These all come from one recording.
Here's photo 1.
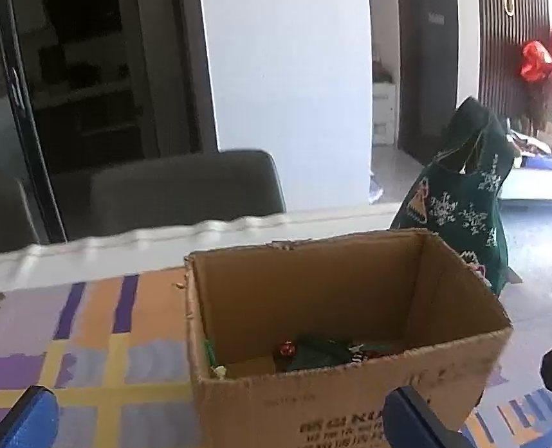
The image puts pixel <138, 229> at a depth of 0.68m.
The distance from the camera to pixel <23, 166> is 1.37m.
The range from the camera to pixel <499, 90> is 2.18m.
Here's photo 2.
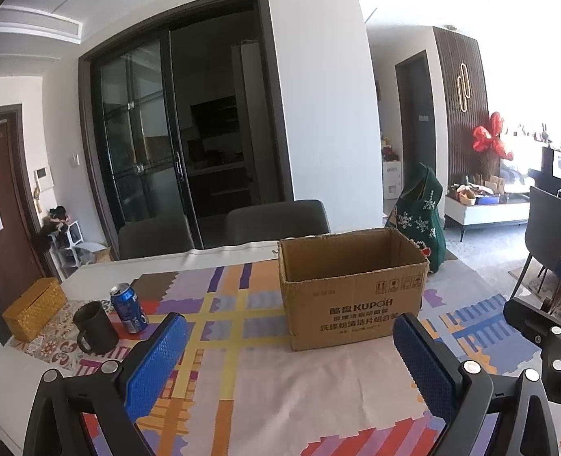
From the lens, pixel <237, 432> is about 0.25m away.
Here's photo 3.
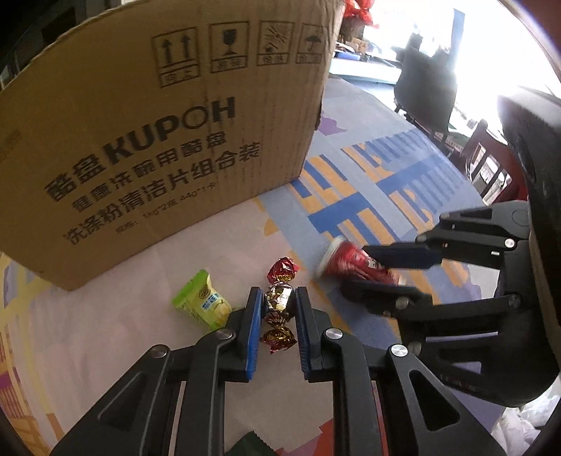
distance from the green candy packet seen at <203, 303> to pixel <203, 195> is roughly 0.07m
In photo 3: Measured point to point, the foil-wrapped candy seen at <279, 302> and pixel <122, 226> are 0.10m apart.
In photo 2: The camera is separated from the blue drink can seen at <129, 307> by 0.43m.
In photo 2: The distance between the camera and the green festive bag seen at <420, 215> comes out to 0.50m.
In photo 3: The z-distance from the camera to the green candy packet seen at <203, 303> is 0.11m.
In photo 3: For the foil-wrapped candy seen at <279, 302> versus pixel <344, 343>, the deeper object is the foil-wrapped candy seen at <279, 302>.
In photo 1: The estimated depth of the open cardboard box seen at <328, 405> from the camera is 0.23m.
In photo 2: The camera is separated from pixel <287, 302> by 0.34m.
